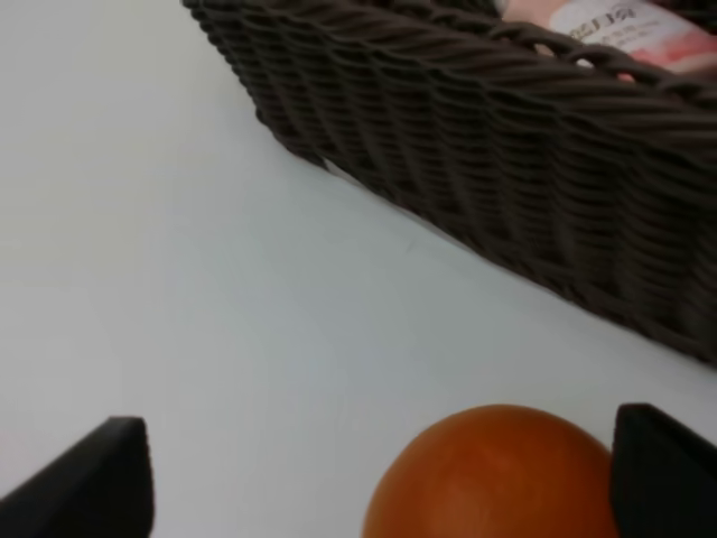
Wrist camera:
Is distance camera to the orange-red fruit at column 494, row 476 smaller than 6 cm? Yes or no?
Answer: No.
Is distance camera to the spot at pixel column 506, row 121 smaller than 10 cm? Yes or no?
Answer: No.
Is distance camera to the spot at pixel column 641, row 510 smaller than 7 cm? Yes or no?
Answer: No.
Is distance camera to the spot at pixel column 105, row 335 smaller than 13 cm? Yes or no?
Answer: No.
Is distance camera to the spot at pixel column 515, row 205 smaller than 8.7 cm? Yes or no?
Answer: No.
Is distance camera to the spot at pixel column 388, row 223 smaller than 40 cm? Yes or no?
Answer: Yes.
